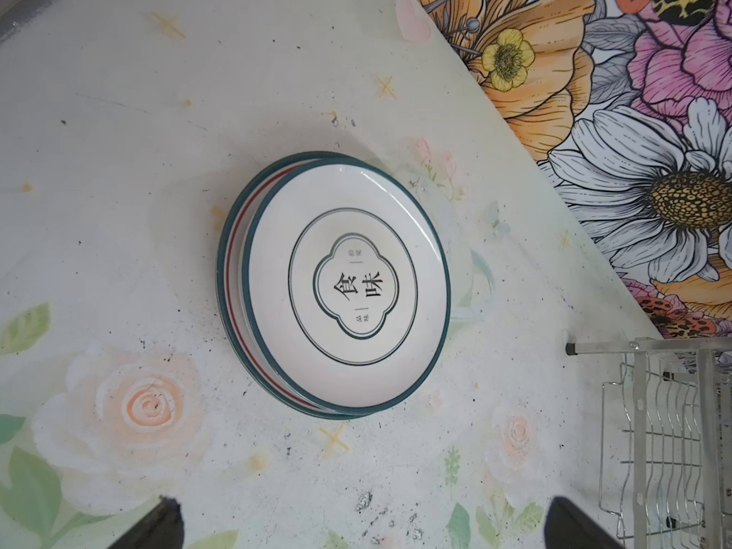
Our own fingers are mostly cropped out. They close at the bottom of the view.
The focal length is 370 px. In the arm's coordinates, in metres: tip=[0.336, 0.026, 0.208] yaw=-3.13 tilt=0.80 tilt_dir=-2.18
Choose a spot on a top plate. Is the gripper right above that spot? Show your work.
Top plate: pixel (344, 281)
Going straight down, the gripper lands at: (216, 430)
Offset right in the picture ~ 0.081 m
Offset up in the picture ~ 0.103 m
Picture right, in the arm's axes = (cos(yaw), sin(yaw)) = (cos(-3.13), sin(-3.13)) = (-1.000, -0.012)
Picture up, in the arm's axes = (-sin(yaw), cos(yaw)) = (0.012, -1.000)
Move = offset right * picture right + offset up * picture up = 0.081 * (-1.000, -0.012) + 0.103 * (0.012, -1.000) = (-0.080, -0.104) m
Target = tip + move = (0.336, 0.026) + (-0.080, -0.104) = (0.256, -0.078) m
Length of the move = sqrt((-0.080)**2 + (-0.104)**2) = 0.131 m
Lined up (within 0.02 m)? 0.131 >= 0.02, so no
